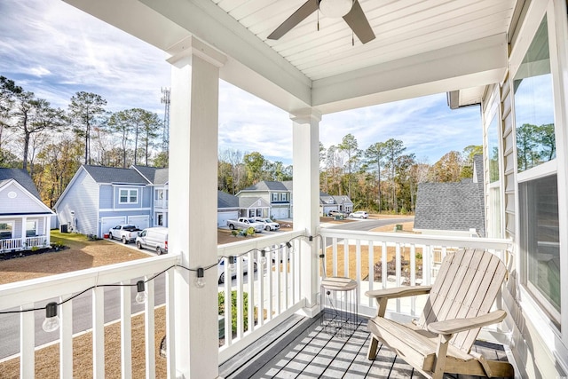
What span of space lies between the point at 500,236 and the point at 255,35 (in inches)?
128

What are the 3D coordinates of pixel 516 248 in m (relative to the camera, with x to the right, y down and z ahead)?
(1.93, 0.49, 2.36)

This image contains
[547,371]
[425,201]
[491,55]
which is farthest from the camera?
[425,201]

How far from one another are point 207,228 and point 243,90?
1.53 metres

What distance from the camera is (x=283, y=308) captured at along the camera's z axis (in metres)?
3.23

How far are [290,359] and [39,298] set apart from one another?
1.95m

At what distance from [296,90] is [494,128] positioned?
2.23 meters

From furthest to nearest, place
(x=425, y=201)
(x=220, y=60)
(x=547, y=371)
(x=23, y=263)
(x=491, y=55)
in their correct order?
1. (x=425, y=201)
2. (x=491, y=55)
3. (x=220, y=60)
4. (x=547, y=371)
5. (x=23, y=263)

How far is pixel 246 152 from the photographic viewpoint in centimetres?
249

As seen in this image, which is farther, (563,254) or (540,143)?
(540,143)

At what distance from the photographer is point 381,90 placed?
9.90 feet

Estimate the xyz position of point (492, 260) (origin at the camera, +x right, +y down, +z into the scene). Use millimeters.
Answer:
(1724, 588, 2346)

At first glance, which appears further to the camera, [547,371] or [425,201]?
[425,201]

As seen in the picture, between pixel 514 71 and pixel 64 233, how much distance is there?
3.24 metres

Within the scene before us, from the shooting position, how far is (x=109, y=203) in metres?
1.49

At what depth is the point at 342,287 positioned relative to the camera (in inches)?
112

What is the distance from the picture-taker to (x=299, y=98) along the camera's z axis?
3.19 meters

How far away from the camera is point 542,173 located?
5.49 feet

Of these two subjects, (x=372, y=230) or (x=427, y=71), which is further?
(x=372, y=230)

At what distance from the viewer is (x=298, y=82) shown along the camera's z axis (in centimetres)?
319

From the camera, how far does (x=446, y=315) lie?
7.78 ft

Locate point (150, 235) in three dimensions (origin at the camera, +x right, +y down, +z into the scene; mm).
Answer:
(-844, 292, 1790)

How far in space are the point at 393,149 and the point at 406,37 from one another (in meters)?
1.13
